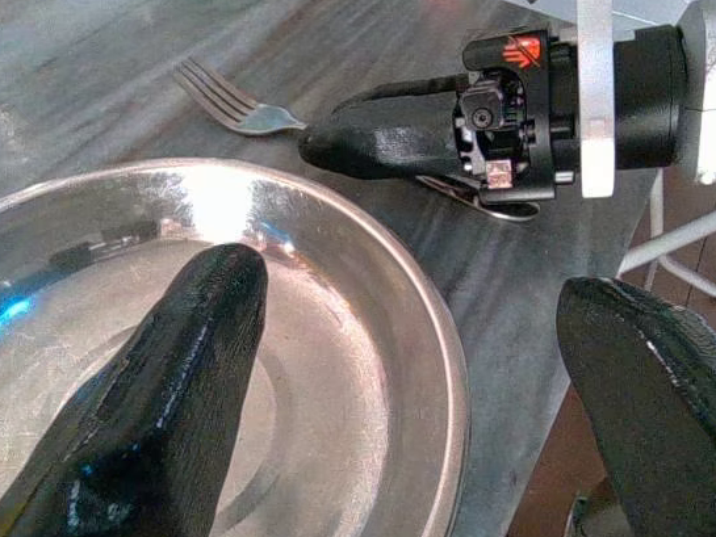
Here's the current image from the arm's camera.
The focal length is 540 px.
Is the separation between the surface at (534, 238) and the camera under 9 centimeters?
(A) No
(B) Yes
(A)
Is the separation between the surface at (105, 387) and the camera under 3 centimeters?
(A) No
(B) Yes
(A)
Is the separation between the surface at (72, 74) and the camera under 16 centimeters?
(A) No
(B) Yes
(A)
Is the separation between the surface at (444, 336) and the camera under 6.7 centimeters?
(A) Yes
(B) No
(B)
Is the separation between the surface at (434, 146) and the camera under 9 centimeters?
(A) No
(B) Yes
(A)
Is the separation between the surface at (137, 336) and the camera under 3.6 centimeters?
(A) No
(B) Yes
(A)
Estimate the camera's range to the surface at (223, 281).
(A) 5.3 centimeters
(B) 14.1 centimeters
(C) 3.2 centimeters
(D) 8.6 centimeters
(D)
